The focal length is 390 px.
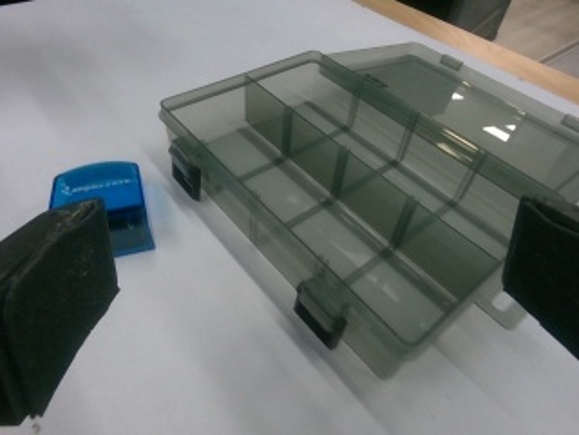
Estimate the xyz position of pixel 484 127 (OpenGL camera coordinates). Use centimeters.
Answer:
(15.2, 7.0, -31.0)

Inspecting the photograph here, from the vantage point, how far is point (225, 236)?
8.76 inches

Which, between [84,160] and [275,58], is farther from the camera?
[275,58]

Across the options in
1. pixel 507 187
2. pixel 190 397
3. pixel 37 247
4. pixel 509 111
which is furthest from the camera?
pixel 509 111

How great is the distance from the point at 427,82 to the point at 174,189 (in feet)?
0.796

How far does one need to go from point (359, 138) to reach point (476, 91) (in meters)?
0.133

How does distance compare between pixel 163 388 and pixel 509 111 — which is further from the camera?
pixel 509 111

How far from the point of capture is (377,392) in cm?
17.1

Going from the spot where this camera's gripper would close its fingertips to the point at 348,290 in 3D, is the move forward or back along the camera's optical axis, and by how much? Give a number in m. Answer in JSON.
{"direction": "forward", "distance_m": 0.048}

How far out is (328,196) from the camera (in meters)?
0.248

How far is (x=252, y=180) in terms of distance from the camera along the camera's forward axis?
0.255 m

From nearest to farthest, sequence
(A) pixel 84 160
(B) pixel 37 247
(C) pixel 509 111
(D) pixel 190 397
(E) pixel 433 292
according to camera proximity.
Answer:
(B) pixel 37 247 → (D) pixel 190 397 → (E) pixel 433 292 → (A) pixel 84 160 → (C) pixel 509 111

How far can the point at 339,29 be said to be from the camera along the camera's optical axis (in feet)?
1.401

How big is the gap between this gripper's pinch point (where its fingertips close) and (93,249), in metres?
0.057

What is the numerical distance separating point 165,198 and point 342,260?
113 millimetres

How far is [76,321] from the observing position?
0.072 meters

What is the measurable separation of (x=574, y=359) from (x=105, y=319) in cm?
22.3

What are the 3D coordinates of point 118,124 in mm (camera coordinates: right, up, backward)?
(-127, 69, -288)

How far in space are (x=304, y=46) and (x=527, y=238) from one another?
14.27 inches

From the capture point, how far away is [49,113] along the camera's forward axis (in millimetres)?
293

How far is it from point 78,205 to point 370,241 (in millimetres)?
173

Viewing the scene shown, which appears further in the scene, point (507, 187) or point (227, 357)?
point (507, 187)

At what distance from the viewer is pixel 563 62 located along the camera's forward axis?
1.986m

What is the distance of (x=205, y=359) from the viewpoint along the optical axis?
175 millimetres

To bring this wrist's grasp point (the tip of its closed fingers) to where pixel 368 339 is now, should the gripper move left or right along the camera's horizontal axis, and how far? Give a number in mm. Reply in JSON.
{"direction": "right", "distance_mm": 26}

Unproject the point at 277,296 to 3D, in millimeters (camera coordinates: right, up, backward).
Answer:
(-6, -40, -199)

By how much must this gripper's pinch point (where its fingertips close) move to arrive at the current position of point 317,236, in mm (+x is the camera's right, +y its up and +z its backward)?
(10, -4, -114)
